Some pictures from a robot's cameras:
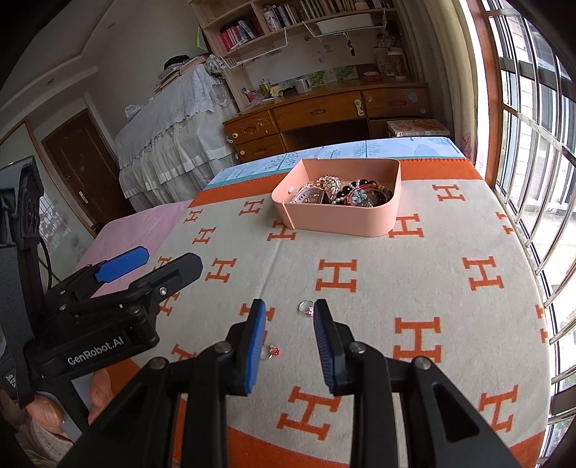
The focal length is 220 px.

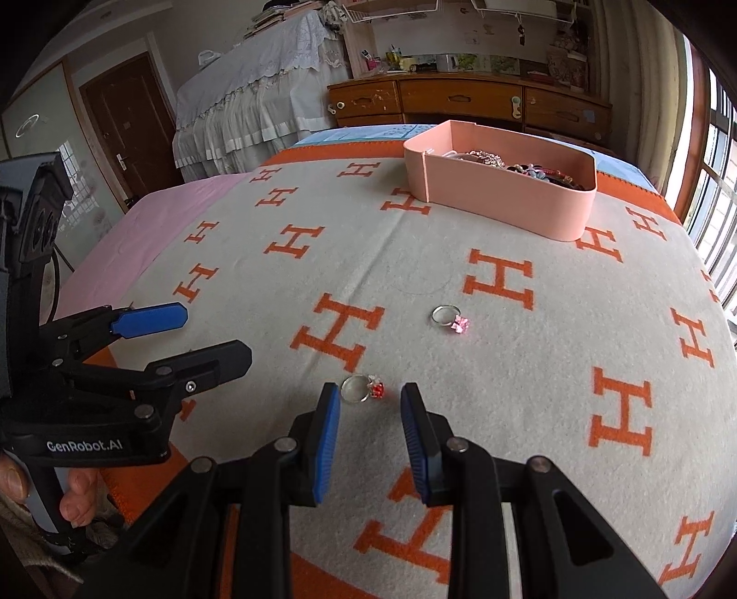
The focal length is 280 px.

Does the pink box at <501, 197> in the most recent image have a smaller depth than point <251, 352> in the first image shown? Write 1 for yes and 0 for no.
0
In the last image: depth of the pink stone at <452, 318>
15.4 centimetres
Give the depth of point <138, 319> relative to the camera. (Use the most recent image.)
14.4 centimetres
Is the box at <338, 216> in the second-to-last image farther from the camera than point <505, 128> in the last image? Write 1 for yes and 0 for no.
0
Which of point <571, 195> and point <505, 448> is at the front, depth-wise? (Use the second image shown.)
point <505, 448>
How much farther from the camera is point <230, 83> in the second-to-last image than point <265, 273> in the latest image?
95.1 centimetres
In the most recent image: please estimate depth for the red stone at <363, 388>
13.9 centimetres
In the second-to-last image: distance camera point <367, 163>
31.5 centimetres
